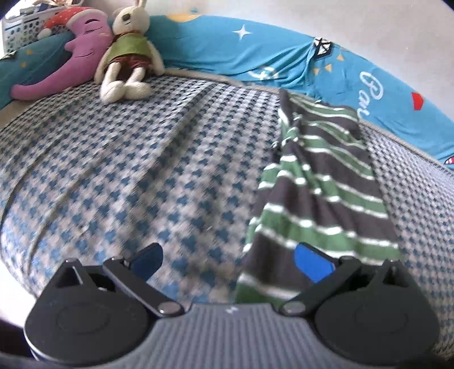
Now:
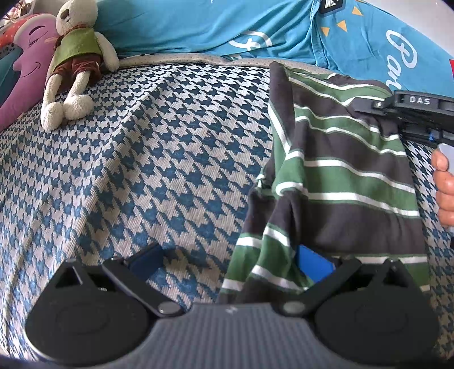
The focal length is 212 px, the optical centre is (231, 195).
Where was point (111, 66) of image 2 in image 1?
[159, 71]
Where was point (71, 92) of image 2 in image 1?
[131, 79]
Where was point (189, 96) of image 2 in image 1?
[223, 101]
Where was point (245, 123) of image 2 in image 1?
[262, 121]
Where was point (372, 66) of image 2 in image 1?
[347, 97]
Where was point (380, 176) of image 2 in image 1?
[344, 151]
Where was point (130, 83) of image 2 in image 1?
[175, 86]
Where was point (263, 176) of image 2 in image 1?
[276, 142]
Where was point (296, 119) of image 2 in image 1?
[295, 118]
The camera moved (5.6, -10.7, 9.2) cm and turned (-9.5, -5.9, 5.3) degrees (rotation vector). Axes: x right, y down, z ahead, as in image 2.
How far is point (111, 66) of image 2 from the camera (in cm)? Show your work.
Same point in image 1: (159, 71)
Lens distortion: too large to triangulate
Depth by eye ~ 28.0 cm
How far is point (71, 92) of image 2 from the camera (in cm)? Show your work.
Same point in image 1: (131, 79)
Lens distortion: too large to triangulate
Depth by eye ~ 21.7 cm
